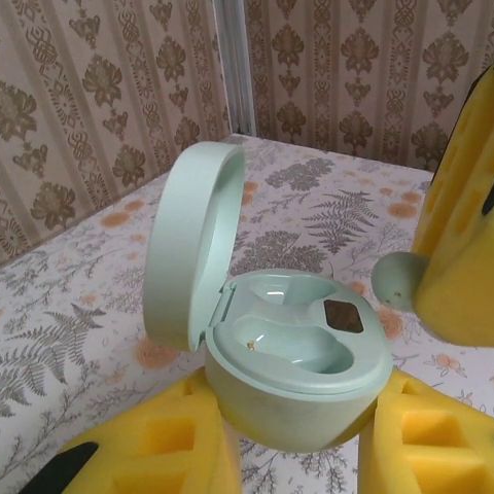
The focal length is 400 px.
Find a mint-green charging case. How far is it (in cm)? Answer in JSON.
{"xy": [298, 352], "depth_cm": 8.6}
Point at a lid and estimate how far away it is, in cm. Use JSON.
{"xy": [196, 223], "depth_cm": 6.3}
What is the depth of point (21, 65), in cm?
49.2
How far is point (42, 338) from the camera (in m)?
0.403
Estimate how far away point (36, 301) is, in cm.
44.9
